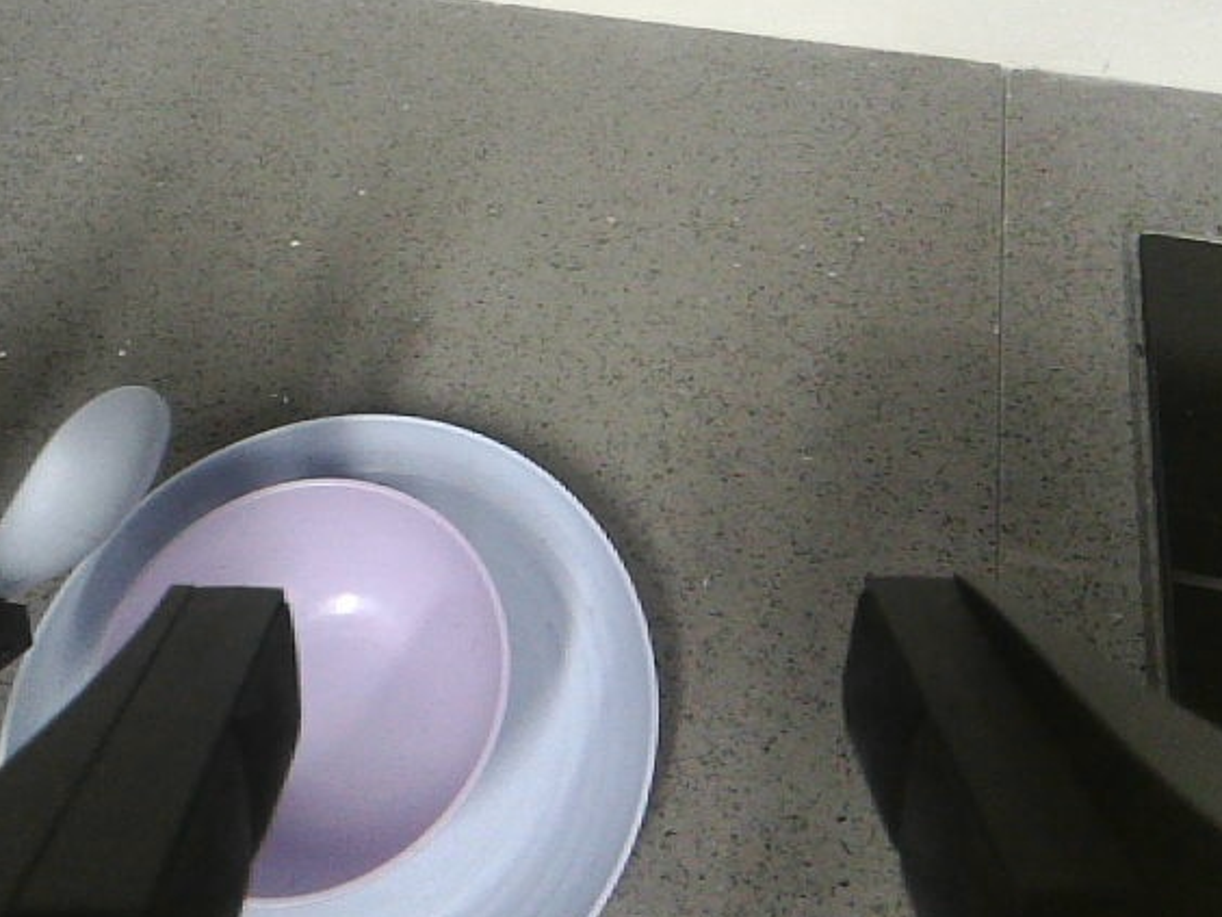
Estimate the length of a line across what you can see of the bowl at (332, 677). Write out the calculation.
Actual size ≈ 13.2 cm
Edges: (220, 506), (432, 829)
Apparent size = √((432 − 220)² + (829 − 506)²) = 386 px
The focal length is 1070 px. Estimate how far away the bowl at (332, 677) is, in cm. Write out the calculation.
Depth = focal length × actual size ÷ apparent size = 1070 × 13.2 ÷ 386 = 36.6 cm
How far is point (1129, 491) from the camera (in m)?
0.44
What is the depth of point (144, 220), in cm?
52.5
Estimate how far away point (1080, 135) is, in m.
0.54
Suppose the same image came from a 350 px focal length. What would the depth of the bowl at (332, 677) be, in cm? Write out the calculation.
Depth = focal length × actual size ÷ apparent size = 350 × 13.2 ÷ 386 = 12.0 cm
